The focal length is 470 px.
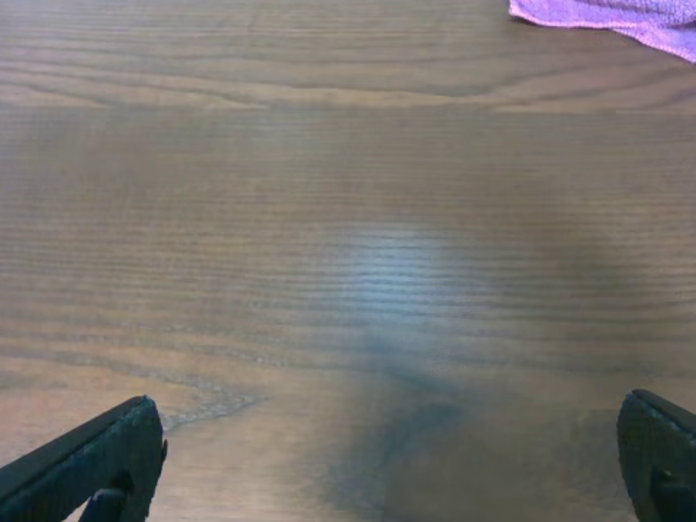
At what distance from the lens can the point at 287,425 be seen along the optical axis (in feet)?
0.626

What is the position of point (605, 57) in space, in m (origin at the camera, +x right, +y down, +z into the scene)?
(0.172, -0.136, 0.300)

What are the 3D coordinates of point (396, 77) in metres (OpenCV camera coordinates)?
(0.032, -0.119, 0.303)

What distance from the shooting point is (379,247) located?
0.233 metres

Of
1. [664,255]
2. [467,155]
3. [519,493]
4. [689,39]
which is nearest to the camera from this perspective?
[519,493]

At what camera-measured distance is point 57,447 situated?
7.5cm

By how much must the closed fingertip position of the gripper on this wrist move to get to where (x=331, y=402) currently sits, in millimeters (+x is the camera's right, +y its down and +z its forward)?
(-13, 24, 100)

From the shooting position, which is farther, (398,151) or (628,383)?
(398,151)

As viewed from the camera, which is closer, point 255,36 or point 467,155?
point 467,155

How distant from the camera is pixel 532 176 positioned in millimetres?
250

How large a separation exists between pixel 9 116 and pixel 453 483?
0.336 metres

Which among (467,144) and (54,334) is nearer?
(54,334)

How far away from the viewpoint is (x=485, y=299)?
21.3cm

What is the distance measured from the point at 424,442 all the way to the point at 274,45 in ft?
0.918

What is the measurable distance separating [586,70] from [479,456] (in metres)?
0.254

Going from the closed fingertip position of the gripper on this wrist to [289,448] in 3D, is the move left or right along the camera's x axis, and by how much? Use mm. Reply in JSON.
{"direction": "left", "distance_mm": 29}

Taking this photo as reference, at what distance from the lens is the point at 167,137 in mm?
288

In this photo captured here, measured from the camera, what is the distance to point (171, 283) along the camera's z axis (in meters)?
0.232

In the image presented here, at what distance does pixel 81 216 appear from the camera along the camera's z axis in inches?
10.23

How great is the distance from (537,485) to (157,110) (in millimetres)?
292

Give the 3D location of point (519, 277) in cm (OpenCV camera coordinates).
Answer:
(8.2, 0.8, 21.7)

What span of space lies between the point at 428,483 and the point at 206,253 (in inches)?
5.84

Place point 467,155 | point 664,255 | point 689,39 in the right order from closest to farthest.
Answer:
point 664,255 < point 467,155 < point 689,39

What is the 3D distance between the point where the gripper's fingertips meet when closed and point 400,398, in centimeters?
10.2

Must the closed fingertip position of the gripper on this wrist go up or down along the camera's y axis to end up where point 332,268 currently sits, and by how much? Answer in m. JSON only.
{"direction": "up", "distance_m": 0.031}

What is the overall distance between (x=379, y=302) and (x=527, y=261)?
0.245 feet

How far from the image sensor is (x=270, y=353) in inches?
8.20
